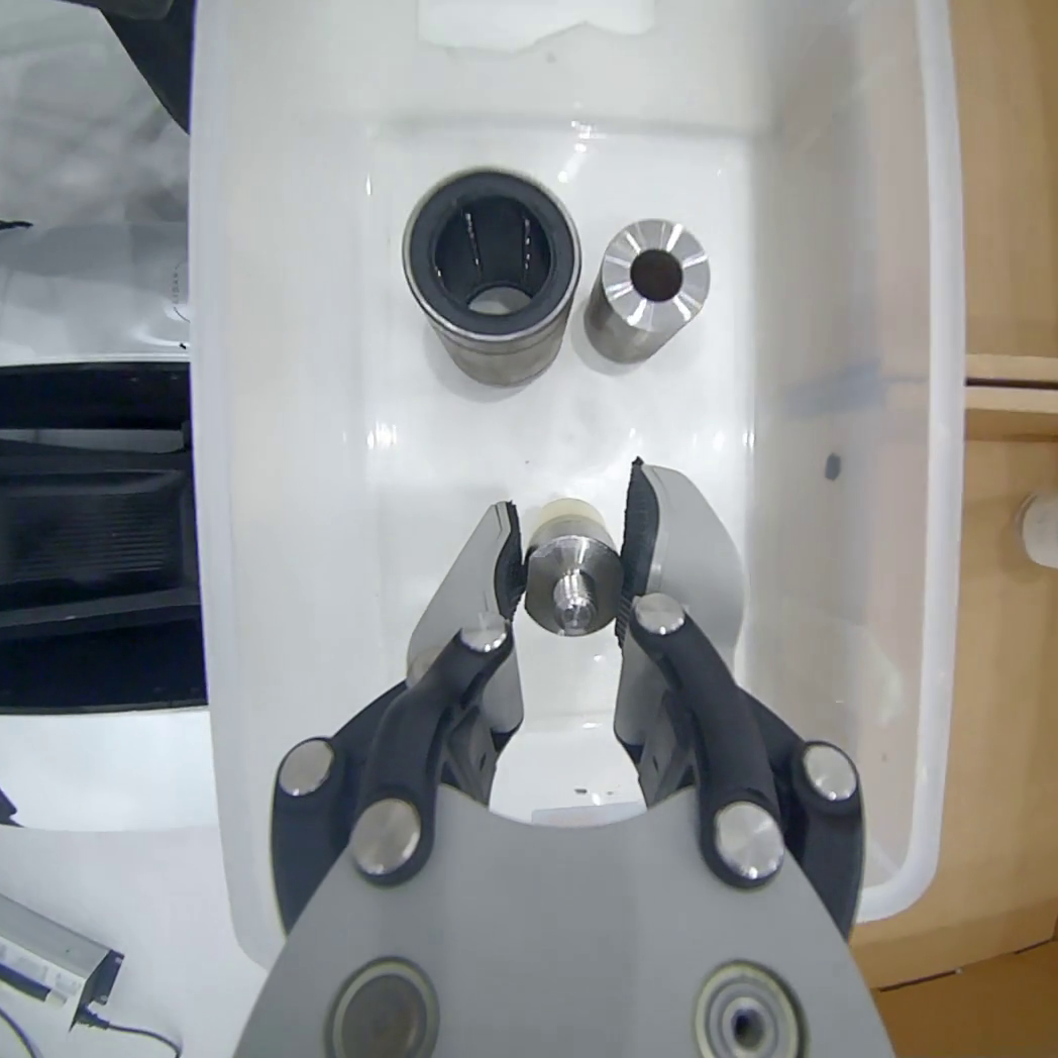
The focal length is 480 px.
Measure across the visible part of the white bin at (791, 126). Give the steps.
Physical size: about 19.2 cm
Edges: (197, 477), (959, 477)
Apparent size = 959 - 197 = 762 px
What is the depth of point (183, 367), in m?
0.41
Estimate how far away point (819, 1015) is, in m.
0.04
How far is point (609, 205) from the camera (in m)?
0.21
